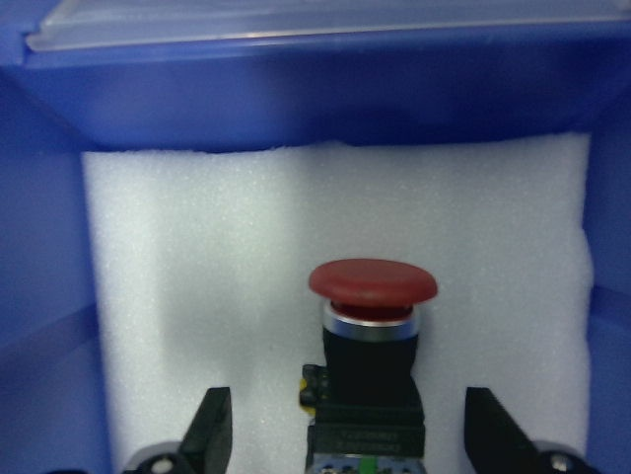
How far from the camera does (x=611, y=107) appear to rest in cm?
13.8

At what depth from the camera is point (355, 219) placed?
0.16m

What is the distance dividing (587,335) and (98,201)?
17.5cm

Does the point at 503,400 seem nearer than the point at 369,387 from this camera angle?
No

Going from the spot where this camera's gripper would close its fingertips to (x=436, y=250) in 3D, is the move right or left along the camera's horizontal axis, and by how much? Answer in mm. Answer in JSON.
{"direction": "right", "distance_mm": 28}

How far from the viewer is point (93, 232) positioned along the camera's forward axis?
157 mm

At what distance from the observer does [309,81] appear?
0.419ft

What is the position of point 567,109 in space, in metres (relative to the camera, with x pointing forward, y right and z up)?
(0.142, 0.078, 0.040)

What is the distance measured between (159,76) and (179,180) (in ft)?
0.13

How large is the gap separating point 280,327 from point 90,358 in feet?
0.21

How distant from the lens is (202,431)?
120mm

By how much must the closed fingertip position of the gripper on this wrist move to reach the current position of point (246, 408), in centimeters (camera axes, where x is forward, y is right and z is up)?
(0.5, -3.8, -0.4)

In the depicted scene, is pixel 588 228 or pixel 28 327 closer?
pixel 28 327

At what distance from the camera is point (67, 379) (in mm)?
144

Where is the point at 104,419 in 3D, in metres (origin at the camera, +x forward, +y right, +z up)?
(0.163, -0.077, -0.065)

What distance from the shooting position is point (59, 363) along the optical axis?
0.460 ft

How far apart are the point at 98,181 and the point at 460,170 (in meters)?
0.12

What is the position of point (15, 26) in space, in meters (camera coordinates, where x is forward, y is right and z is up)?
(0.118, -0.079, 0.055)

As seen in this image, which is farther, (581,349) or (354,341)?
(581,349)

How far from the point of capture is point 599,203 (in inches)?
5.81

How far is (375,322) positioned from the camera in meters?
0.13

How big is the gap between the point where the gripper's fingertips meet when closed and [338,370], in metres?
0.03

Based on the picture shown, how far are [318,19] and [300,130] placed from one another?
3.9 cm

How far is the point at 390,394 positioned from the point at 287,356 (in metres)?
0.04
